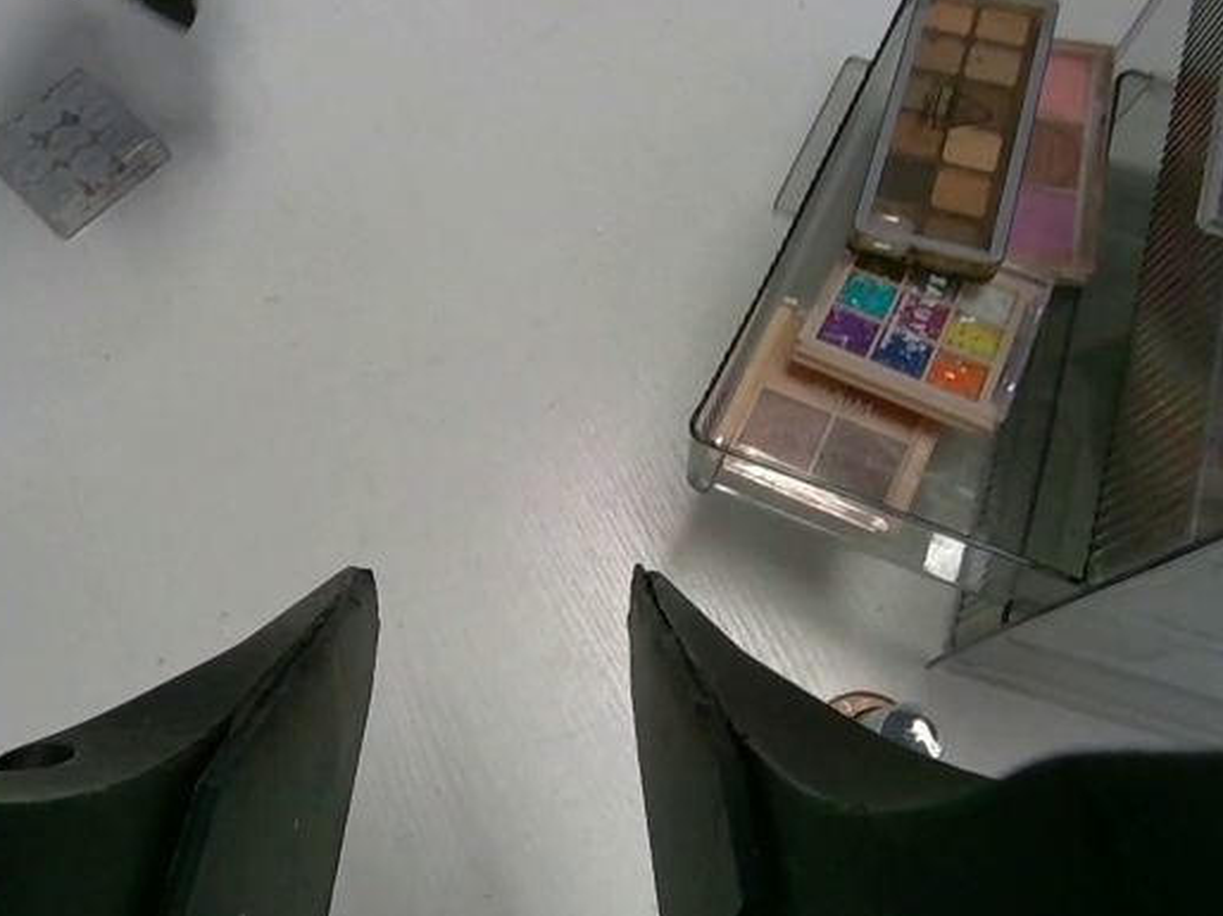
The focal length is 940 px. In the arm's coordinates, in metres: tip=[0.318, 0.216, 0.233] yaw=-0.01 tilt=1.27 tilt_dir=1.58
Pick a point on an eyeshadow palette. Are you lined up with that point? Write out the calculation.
Eyeshadow palette: at (945, 179)
Where the gripper would land if it went straight down: (544, 750)
Gap right in the picture: about 0.146 m
Gap up in the picture: about 0.190 m
Picture right, in the arm's axes = (cos(yaw), sin(yaw)) = (cos(-0.01), sin(-0.01)) = (1.000, -0.010)
Picture up, in the arm's axes = (-sin(yaw), cos(yaw)) = (0.010, 1.000)
Move = gap right * picture right + gap up * picture up = 0.146 * (1.000, -0.010) + 0.190 * (0.010, 1.000) = (0.148, 0.189) m
New position = tip + move = (0.318, 0.216) + (0.148, 0.189) = (0.466, 0.405) m
Distance to move = sqrt(0.148^2 + 0.189^2) = 0.240 m
Lined up (within 0.02 m)? 0.240 >= 0.02, so no
